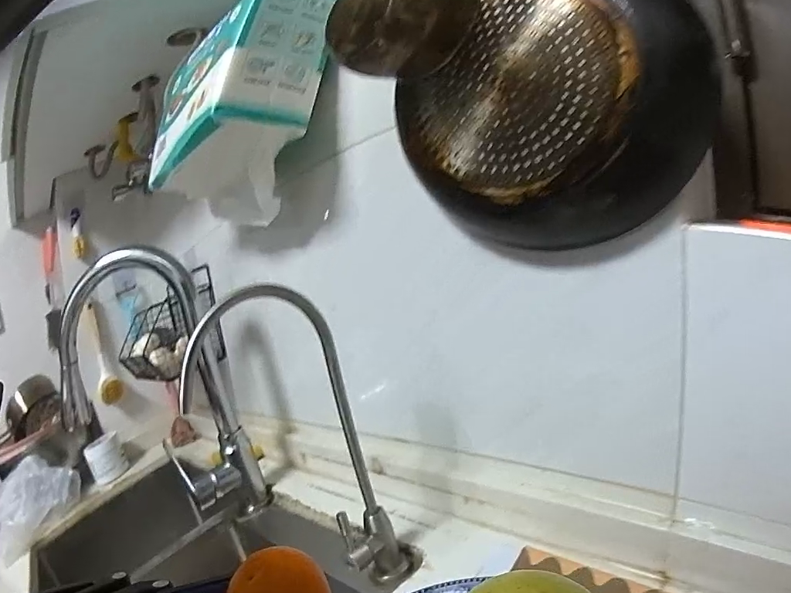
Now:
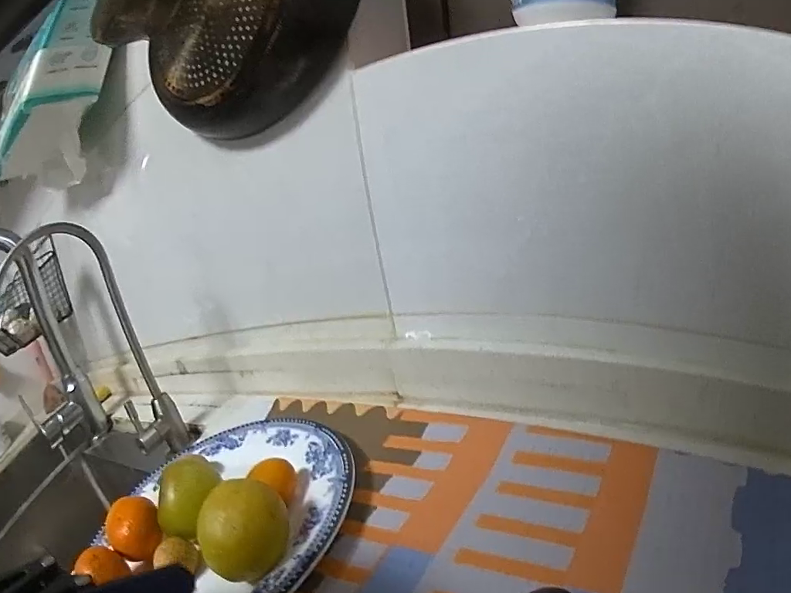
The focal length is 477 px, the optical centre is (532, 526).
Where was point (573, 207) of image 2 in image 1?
out of view
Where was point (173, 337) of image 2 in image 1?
[370, 429]
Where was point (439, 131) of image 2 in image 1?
[779, 333]
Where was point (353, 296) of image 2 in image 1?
[634, 466]
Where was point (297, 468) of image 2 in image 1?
out of view
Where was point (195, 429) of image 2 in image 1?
[406, 550]
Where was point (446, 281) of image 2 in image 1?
[746, 482]
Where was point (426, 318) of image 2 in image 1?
[713, 509]
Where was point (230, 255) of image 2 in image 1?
[477, 374]
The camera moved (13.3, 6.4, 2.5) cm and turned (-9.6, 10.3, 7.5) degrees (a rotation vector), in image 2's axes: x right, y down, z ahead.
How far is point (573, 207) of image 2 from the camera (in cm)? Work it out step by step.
Match in image 1: out of view, so can't triangulate
Estimated depth ≈ 21.5 cm
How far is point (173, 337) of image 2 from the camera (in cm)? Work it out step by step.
Match in image 1: (370, 429)
Lens distortion: too large to triangulate
Estimated depth ≈ 39.2 cm
